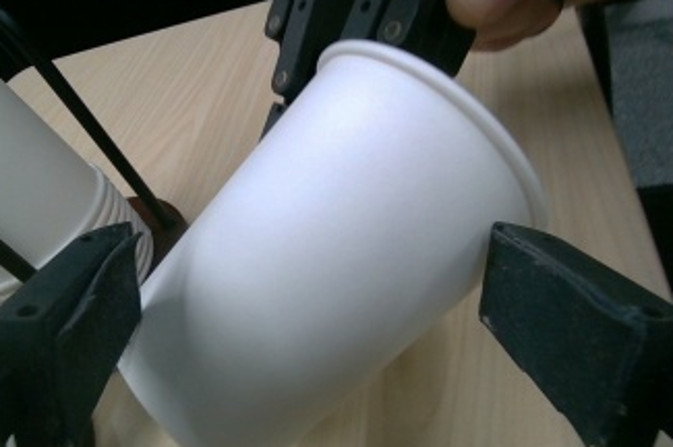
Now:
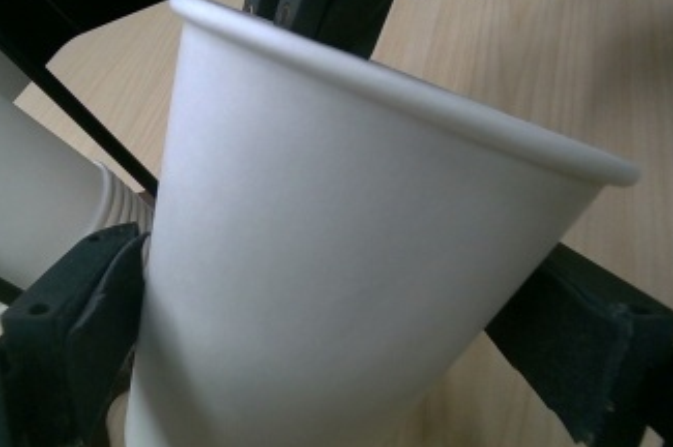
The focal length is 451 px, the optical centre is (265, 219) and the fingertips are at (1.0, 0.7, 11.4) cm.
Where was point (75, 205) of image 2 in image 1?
[69, 205]
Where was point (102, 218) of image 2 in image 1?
[92, 220]
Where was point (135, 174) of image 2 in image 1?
[128, 179]
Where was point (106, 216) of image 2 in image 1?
[96, 218]
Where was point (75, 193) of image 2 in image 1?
[70, 193]
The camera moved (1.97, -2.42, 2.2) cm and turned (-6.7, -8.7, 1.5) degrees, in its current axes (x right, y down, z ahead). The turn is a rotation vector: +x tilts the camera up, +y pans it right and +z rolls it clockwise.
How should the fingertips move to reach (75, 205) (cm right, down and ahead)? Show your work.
Same point in image 1: (69, 205)
Lens distortion: small
Corrected for the turn = (69, 205) rotated by (6.7, 8.7, -1.5) degrees = (144, 158)
Parallax in x = 144 − 75 = 69 px
Pixels from centre = 144 − 265 = -121 px
Depth = (focal length × move right − pixels from centre × move ahead) ÷ parallax = (451 × 1.97 − (-121) × 2.2) ÷ 69 = (888.47 − (-266.2)) ÷ 69 = 1154.67 ÷ 69 = 16.7 cm
Right of the camera = (x − centre x) × depth ÷ focal length = (75 − 265) × 16.7 ÷ 451 = -7.0 cm
Down from the camera = (y − centre y) × depth ÷ focal length = (205 − 219) × 16.7 ÷ 451 = -0.5 cm
From the fingertips = (right, down, depth) − fingertips = (-7.0, -0.5, 16.7) − (1.0, 0.7, 11.4) = (-8.0, -1.2, 5.3) cm
Between the fingers? no
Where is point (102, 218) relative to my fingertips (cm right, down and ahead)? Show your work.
Same point in image 1: (92, 220)
Lens distortion: small
Corrected for the turn = (92, 220) rotated by (6.7, 8.7, -1.5) degrees = (165, 172)
Parallax in x = 165 − 102 = 63 px
Pixels from centre = 165 − 265 = -100 px
Depth = (focal length × move right − pixels from centre × move ahead) ÷ parallax = (451 × 1.97 − (-100) × 2.2) ÷ 63 = (888.47 − (-220)) ÷ 63 = 1108.47 ÷ 63 = 17.6 cm
Right of the camera = (x − centre x) × depth ÷ focal length = (102 − 265) × 17.6 ÷ 451 = -6.4 cm
Down from the camera = (y − centre y) × depth ÷ focal length = (218 − 219) × 17.6 ÷ 451 = 0.0 cm
From the fingertips = (right, down, depth) − fingertips = (-6.4, 0.0, 17.6) − (1.0, 0.7, 11.4) = (-7.4, -0.7, 6.2) cm
Between the fingers? no
